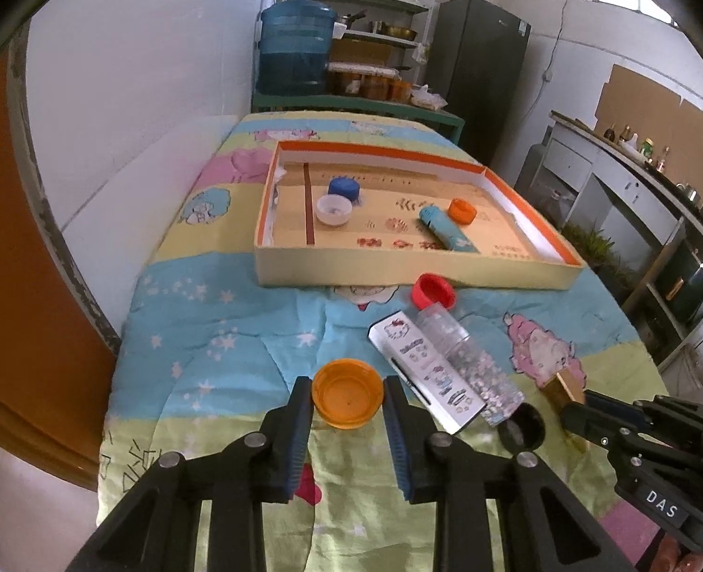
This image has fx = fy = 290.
Looking through the camera, the wide cardboard tray at (400, 274) is about 0.192 m away.
Of the white printed flat box at (426, 372) and the blue cap at (344, 188), the shallower in depth is the white printed flat box.
By my estimate, the small orange cap at (462, 210) is 0.283 m from the camera.
